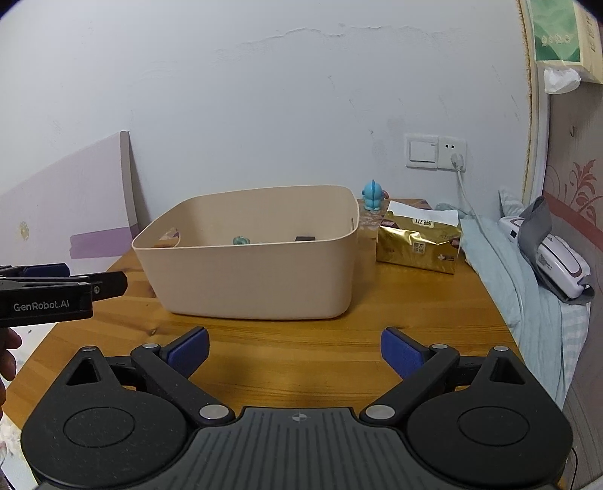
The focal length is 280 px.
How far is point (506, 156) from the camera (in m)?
0.594
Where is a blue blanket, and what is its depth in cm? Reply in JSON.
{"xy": [520, 271], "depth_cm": 38.3}
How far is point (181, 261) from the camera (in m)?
0.307
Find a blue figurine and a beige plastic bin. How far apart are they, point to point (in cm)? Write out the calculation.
Blue figurine: at (373, 195), depth ≈ 62.5 cm
Beige plastic bin: at (249, 279), depth ≈ 31.1 cm
Offset across the image ≈ 28.9 cm
Depth offset = 62.5 - 31.1 = 31.4 cm
Straight-line distance = √(offset across the image² + depth offset²) = √(28.9² + 31.4²) = 42.7 cm
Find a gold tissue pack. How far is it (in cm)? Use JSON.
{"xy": [418, 241], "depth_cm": 39.7}
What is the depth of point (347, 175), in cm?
70.0
